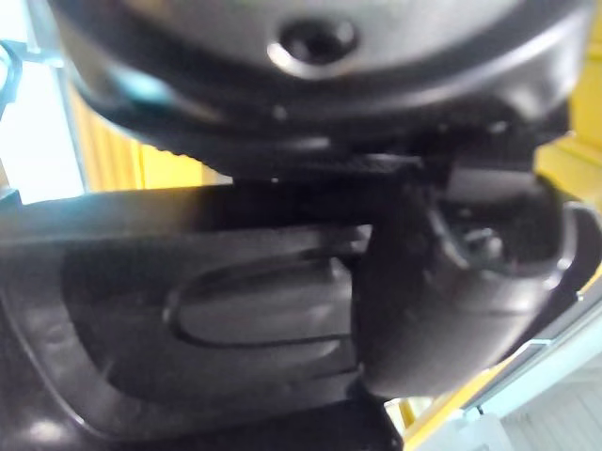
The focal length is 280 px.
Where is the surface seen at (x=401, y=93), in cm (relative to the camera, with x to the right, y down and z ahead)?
(1.5, -2.5, 4.8)

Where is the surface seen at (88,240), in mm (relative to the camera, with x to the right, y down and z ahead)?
(-58, 0, 72)

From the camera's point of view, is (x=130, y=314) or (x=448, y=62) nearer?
(x=448, y=62)

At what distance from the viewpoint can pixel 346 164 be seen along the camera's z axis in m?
0.06

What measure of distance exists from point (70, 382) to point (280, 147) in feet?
0.35

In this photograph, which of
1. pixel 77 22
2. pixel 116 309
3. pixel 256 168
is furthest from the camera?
pixel 116 309

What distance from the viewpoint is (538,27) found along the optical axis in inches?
1.65

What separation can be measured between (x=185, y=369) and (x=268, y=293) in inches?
1.84

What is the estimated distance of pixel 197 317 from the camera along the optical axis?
3.61 inches

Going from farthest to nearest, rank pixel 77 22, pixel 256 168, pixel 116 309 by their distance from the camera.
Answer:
1. pixel 116 309
2. pixel 256 168
3. pixel 77 22

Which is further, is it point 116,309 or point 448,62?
point 116,309

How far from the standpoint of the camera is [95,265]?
76 mm

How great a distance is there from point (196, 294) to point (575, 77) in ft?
0.34

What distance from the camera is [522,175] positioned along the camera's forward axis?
0.05m

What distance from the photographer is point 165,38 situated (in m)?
0.04

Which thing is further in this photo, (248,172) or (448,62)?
(248,172)

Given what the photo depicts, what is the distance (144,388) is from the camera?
0.10 m

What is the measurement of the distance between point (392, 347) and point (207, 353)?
0.219 feet

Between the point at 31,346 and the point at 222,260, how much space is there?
6.4 cm

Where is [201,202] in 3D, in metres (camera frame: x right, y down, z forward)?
(-0.032, -0.011, 0.081)

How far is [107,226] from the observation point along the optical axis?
0.07m

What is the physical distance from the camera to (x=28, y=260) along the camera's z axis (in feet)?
0.23
